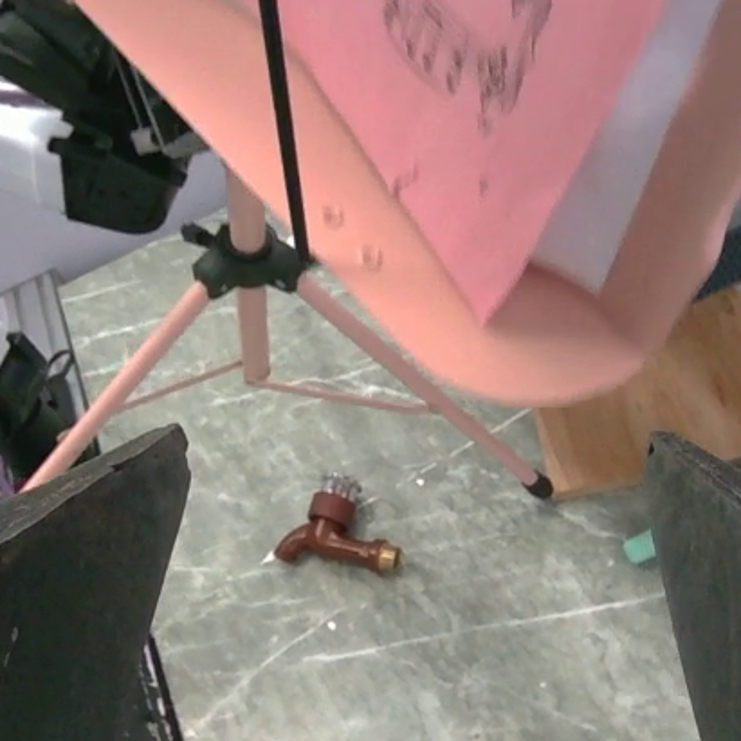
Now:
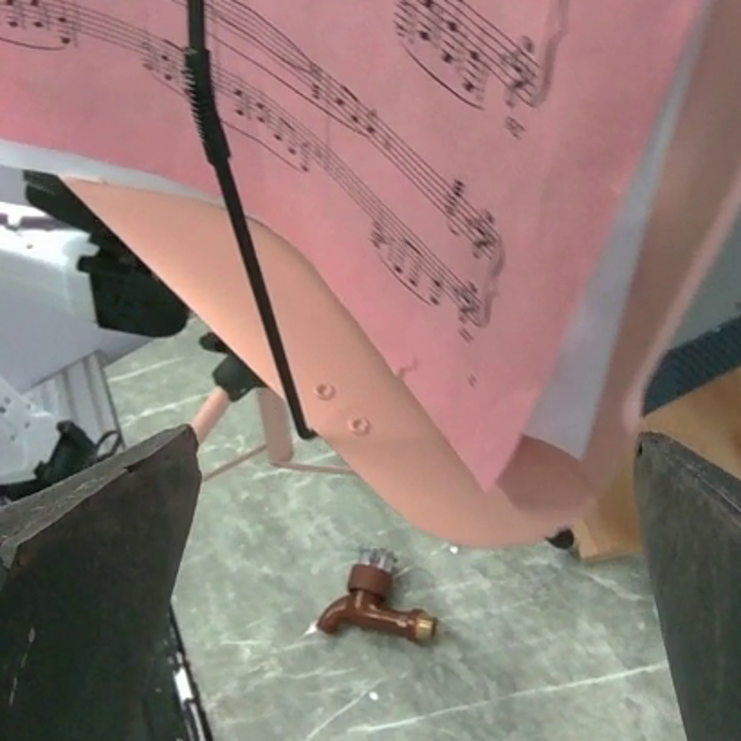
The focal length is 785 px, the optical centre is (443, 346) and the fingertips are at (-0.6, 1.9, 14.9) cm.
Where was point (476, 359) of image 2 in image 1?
[492, 157]
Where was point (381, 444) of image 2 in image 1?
[388, 277]
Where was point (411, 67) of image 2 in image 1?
out of view
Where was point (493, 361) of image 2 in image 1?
[512, 157]
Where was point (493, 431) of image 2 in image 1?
[499, 248]
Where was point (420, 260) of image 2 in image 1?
[441, 34]
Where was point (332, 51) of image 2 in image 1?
out of view
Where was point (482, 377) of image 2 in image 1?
[495, 180]
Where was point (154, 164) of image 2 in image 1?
out of view
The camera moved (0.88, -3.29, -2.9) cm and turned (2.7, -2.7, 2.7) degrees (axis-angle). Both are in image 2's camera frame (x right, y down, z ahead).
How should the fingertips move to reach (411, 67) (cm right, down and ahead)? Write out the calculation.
In image 1: out of view, so can't triangulate
Estimated depth ≈ 13.7 cm
Right of the camera = (x - centre x) × depth / focal length = (411 - 443) × 13.7 / 785 = -0.6 cm
Down from the camera = (y - centre y) × depth / focal length = (67 - 346) × 13.7 / 785 = -4.9 cm
From the fingertips = (right, down, depth) - fingertips = (-0.6, -4.9, 13.7) - (-0.6, 1.9, 14.9) = (0.0, -6.8, -1.2) cm
Would the fingertips close on that exact spot? no
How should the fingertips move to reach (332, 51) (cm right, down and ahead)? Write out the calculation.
In image 1: out of view, so can't triangulate
Estimated depth ≈ 15.2 cm
Right of the camera = (x - centre x) × depth / focal length = (332 - 443) × 15.2 / 785 = -2.1 cm
Down from the camera = (y - centre y) × depth / focal length = (51 - 346) × 15.2 / 785 = -5.7 cm
From the fingertips = (right, down, depth) - fingertips = (-2.1, -5.7, 15.2) - (-0.6, 1.9, 14.9) = (-1.5, -7.6, 0.3) cm
Would the fingertips close on that exact spot? no
